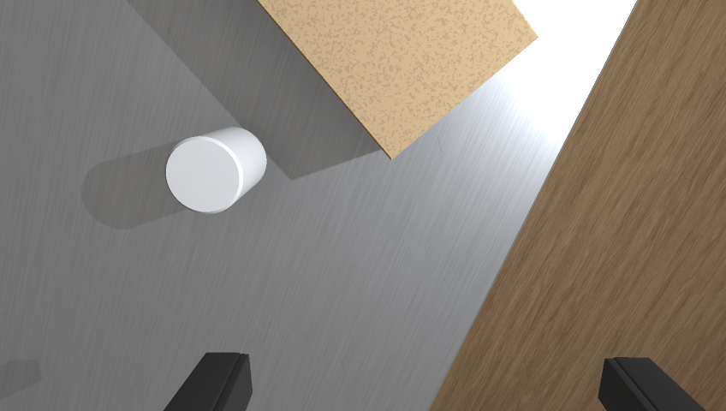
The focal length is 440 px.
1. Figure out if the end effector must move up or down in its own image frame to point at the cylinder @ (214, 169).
Up.
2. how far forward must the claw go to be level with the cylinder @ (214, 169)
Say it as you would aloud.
Twelve centimetres.
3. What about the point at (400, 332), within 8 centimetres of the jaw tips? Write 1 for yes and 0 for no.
0
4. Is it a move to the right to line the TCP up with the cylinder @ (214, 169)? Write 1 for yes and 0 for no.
0
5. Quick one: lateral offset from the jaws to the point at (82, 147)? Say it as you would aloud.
Eighteen centimetres to the left.
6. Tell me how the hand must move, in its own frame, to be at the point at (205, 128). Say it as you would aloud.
Eleven centimetres to the left / three centimetres up / seventeen centimetres forward.
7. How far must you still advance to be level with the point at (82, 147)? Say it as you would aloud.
Seventeen centimetres.
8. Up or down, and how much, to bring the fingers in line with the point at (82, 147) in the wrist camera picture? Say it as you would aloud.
Two centimetres up.
